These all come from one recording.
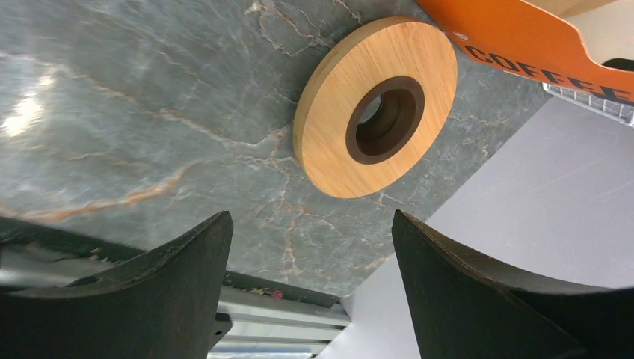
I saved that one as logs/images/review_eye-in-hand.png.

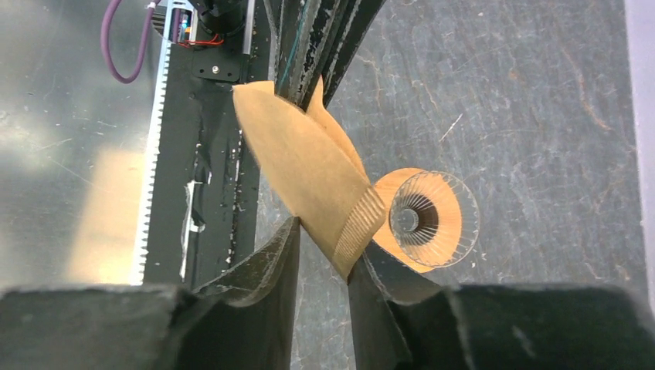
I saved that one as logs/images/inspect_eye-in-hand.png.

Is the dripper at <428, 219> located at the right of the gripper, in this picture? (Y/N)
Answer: Y
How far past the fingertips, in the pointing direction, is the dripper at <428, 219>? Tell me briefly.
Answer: 13.2 cm.
